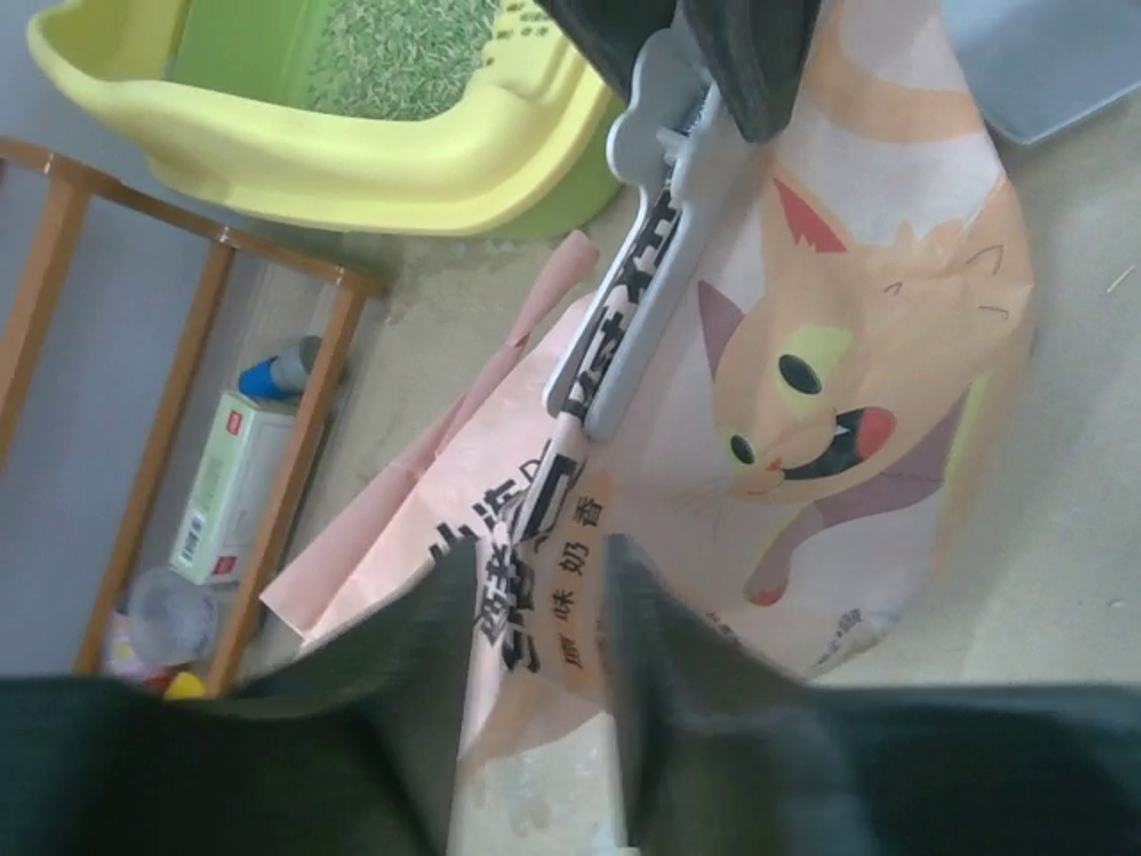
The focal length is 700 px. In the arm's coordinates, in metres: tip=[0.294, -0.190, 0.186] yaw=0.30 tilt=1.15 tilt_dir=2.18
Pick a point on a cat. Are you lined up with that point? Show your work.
Cat: at (845, 375)
Spot straight below the gripper: (581, 554)
Offset right in the picture: about 0.053 m
Offset up in the picture: about 0.045 m
Picture right, in the arm's axes = (cos(yaw), sin(yaw)) = (cos(0.30), sin(0.30)) = (0.955, 0.296)
Picture up, in the arm's axes = (-sin(yaw), cos(yaw)) = (-0.296, 0.955)
Move = offset right * picture right + offset up * picture up = 0.053 * (0.955, 0.296) + 0.045 * (-0.296, 0.955) = (0.037, 0.059) m
Goal = tip + move = (0.294, -0.190) + (0.037, 0.059) = (0.331, -0.131) m
Length of the move = sqrt(0.037^2 + 0.059^2) = 0.070 m
Lined up (within 0.02 m)? 0.070 >= 0.02, so no
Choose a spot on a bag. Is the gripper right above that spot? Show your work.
Bag: at (790, 464)
Spot straight below the gripper: (581, 554)
Offset right in the picture: about 0.036 m
Offset up in the picture: about 0.025 m
Picture right, in the arm's axes = (cos(yaw), sin(yaw)) = (cos(0.30), sin(0.30)) = (0.955, 0.296)
Picture up, in the arm's axes = (-sin(yaw), cos(yaw)) = (-0.296, 0.955)
Move = offset right * picture right + offset up * picture up = 0.036 * (0.955, 0.296) + 0.025 * (-0.296, 0.955) = (0.027, 0.035) m
Goal = tip + move = (0.294, -0.190) + (0.027, 0.035) = (0.321, -0.155) m
Length of the move = sqrt(0.027^2 + 0.035^2) = 0.044 m
Lined up (within 0.02 m)? 0.044 >= 0.02, so no
